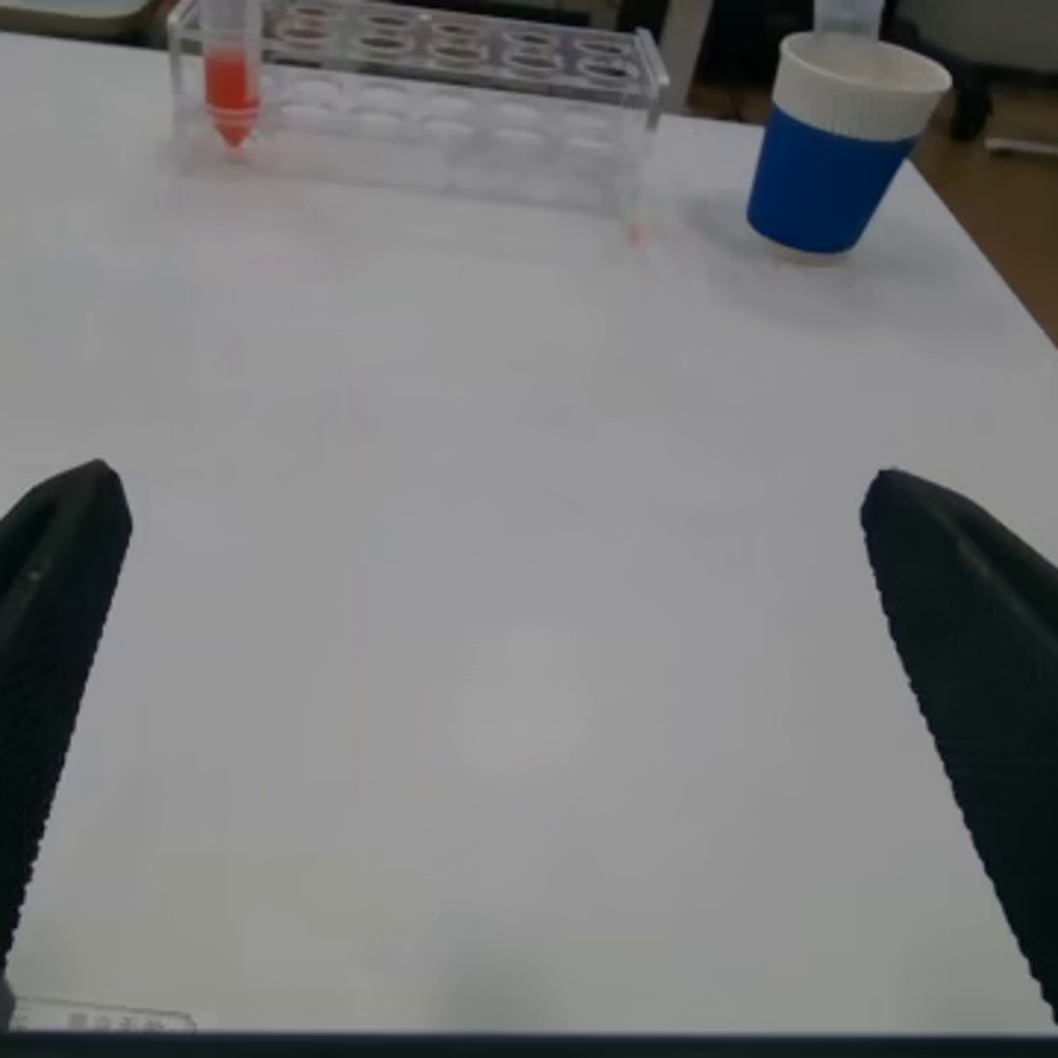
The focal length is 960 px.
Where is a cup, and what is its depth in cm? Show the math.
Pixel: (859, 89)
Endpoints: (767, 131), (905, 160)
Apparent span = √((905 − 767)² + (160 − 131)²) = 141 px
Real span ≈ 6.5 cm
Depth = focal length × real span ÷ apparent span = 960 × 6.5 ÷ 141 = 44.3 cm
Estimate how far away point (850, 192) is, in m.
0.46
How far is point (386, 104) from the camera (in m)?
0.52
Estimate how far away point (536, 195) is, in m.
0.51
